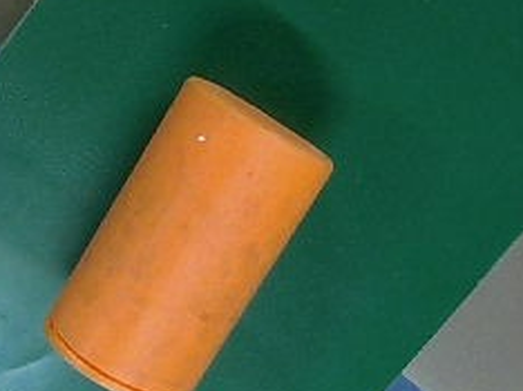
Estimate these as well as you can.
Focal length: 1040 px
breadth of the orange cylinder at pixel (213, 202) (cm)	4.5
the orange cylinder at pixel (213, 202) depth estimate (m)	0.272
